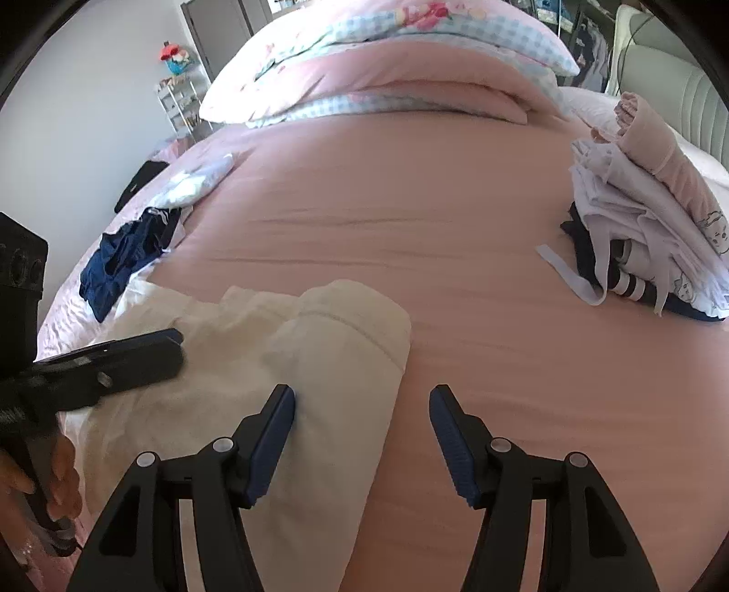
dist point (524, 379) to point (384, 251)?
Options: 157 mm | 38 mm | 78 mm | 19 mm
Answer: 157 mm
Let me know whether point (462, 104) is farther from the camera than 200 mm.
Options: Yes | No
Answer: Yes
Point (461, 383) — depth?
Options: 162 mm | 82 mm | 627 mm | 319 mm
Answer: 162 mm
